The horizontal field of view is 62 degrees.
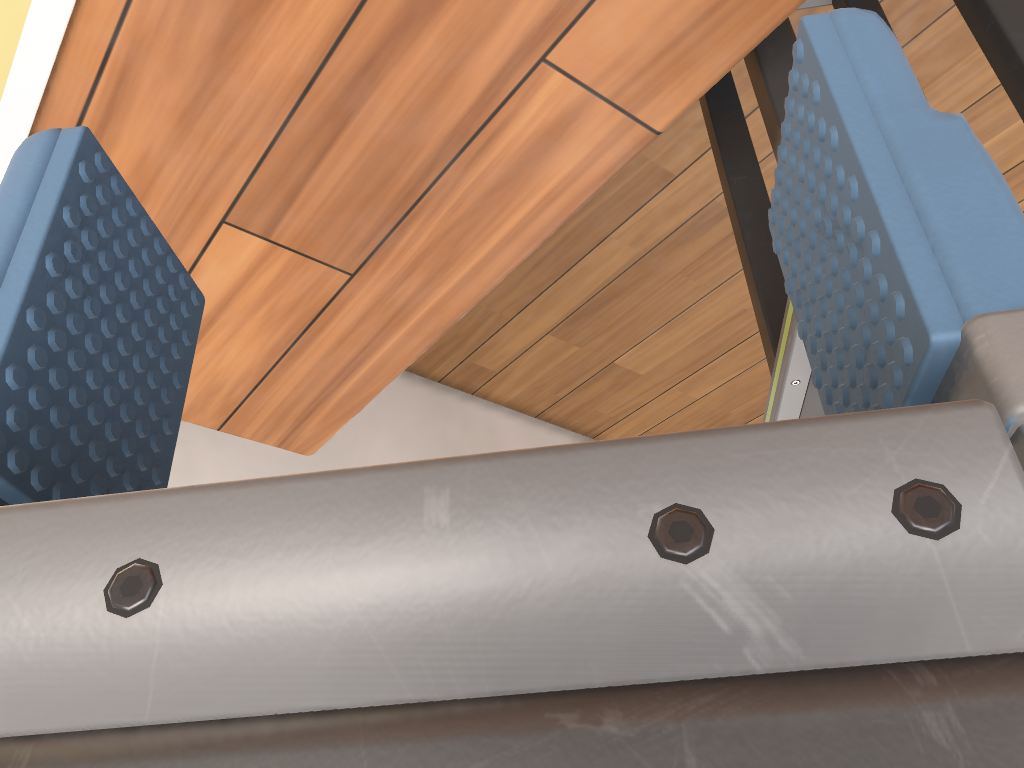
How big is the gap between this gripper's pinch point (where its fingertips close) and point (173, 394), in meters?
0.054

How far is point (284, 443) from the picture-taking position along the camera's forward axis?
75.0cm

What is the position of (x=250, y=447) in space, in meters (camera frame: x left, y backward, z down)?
(0.512, -1.668, 0.124)

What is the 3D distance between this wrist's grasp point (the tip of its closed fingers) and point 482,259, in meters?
0.439

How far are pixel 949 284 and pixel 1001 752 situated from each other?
4.5 centimetres

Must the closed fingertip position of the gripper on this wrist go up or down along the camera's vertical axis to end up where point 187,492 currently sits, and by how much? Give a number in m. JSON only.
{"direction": "down", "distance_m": 0.040}

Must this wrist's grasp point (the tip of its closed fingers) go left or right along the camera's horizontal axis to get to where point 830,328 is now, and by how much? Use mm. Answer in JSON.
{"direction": "right", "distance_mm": 48}

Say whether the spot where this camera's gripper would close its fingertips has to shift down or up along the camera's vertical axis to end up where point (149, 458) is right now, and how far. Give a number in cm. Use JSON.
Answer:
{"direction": "down", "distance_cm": 4.1}

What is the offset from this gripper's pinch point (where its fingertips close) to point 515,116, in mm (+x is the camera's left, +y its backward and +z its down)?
(-10, -341, -116)

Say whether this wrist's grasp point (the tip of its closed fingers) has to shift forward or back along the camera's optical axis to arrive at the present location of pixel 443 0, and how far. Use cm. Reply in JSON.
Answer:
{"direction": "forward", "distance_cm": 28.3}

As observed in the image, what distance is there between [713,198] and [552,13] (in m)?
1.245

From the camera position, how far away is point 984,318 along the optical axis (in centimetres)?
7.7

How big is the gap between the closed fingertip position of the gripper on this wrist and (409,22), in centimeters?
32.9

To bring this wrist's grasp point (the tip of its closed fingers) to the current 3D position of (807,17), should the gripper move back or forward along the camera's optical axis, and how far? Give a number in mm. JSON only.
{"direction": "back", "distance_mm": 21}

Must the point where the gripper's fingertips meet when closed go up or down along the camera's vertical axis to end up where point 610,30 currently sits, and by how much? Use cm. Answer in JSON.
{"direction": "up", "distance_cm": 14.7}

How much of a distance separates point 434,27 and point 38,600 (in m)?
0.403

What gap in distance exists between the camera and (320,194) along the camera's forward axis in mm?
510

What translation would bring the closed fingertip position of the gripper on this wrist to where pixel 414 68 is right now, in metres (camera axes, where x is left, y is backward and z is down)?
(0.042, -0.313, -0.132)

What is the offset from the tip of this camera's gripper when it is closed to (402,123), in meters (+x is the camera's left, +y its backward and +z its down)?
(0.052, -0.342, -0.113)

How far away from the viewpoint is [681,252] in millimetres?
1720
